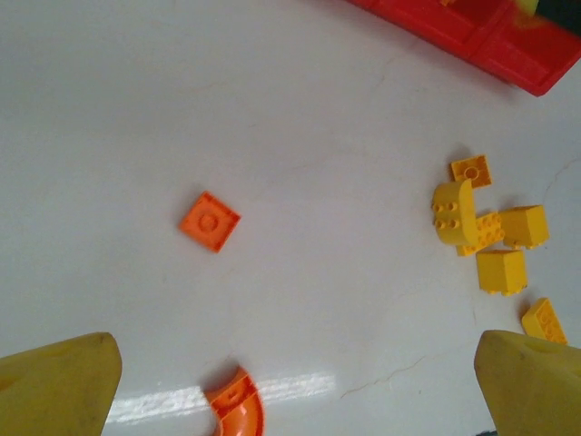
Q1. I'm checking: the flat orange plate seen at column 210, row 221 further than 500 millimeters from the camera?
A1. Nope

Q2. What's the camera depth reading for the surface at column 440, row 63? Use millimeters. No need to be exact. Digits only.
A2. 371

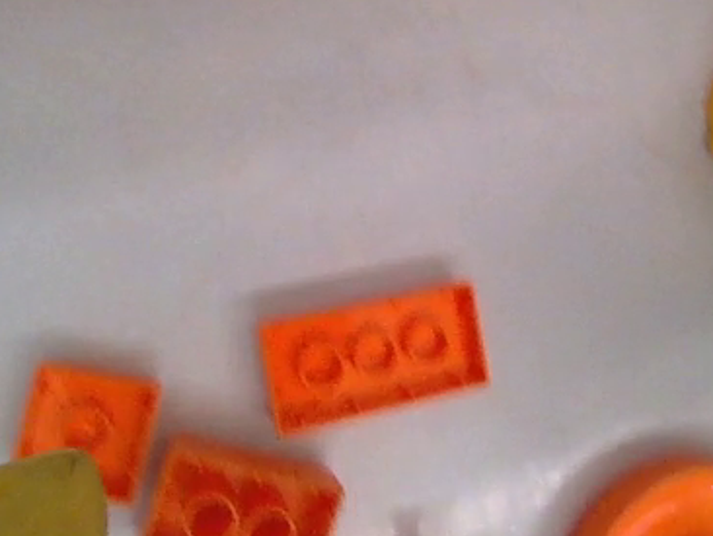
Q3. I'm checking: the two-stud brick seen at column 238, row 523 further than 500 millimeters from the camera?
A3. Nope

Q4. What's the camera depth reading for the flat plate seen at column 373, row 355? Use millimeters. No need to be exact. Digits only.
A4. 225

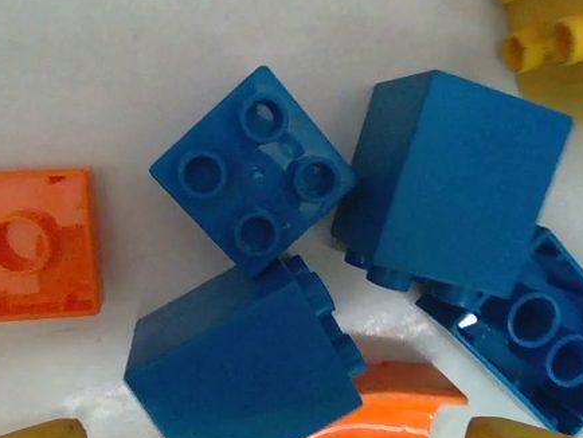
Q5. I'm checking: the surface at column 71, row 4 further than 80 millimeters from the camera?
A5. Yep

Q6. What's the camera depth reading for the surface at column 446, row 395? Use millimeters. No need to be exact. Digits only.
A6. 128

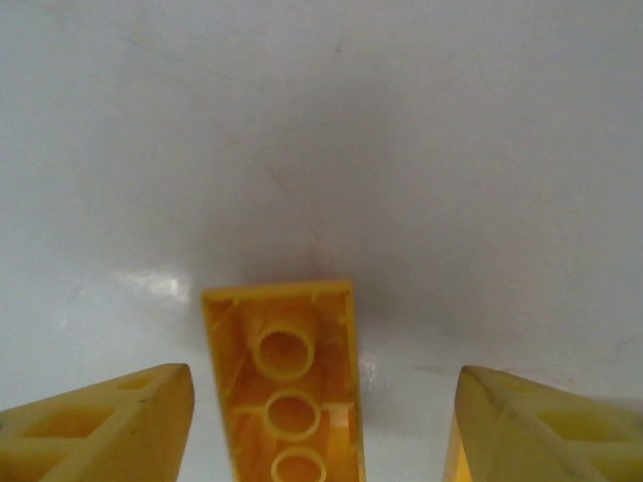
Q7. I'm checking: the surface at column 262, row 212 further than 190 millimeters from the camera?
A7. Nope

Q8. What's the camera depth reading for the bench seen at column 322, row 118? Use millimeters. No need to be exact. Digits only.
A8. 95

